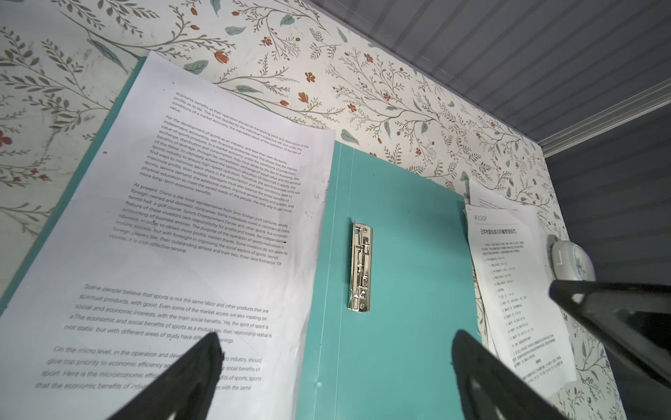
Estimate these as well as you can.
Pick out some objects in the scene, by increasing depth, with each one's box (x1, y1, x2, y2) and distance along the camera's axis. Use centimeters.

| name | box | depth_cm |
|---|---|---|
| white printed paper | [0, 53, 334, 420] | 22.5 |
| teal folder | [296, 143, 479, 420] | 26.9 |
| white printed paper | [466, 205, 576, 397] | 40.4 |
| white printed paper | [469, 180, 553, 288] | 46.0 |

